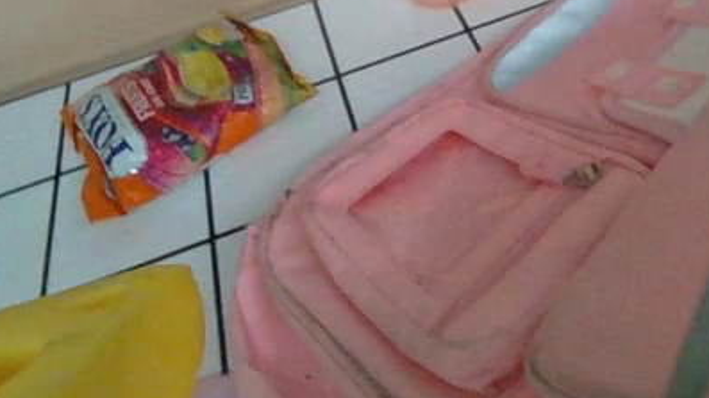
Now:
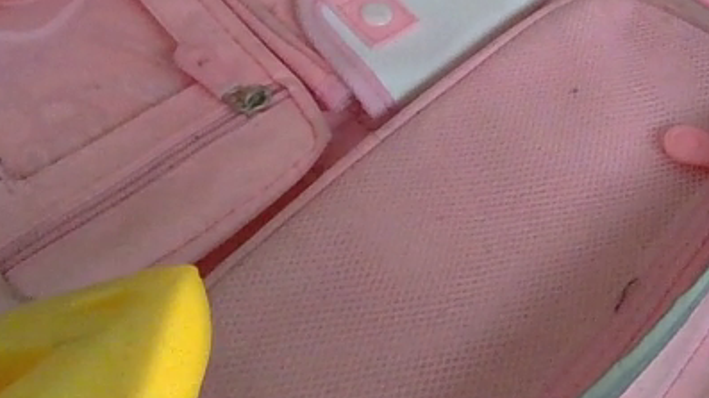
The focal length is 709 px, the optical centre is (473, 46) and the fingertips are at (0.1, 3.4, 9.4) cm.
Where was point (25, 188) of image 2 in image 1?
[439, 284]
